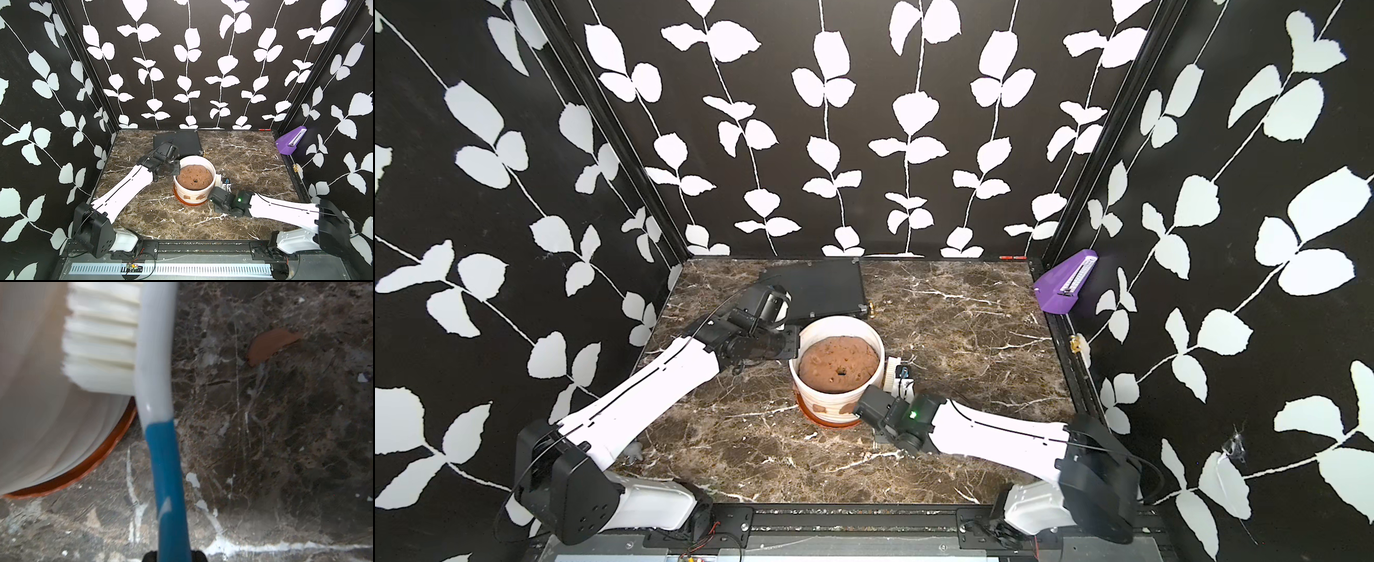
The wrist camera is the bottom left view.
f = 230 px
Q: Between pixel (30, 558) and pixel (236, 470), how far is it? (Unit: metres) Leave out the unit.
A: 0.185
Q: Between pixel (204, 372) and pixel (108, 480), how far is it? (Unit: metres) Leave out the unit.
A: 0.110
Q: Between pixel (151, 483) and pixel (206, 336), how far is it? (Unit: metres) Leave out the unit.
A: 0.115
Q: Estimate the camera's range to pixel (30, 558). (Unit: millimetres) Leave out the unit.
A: 178
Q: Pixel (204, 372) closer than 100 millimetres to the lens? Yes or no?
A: no
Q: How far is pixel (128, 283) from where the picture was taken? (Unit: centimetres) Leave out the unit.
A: 6.1
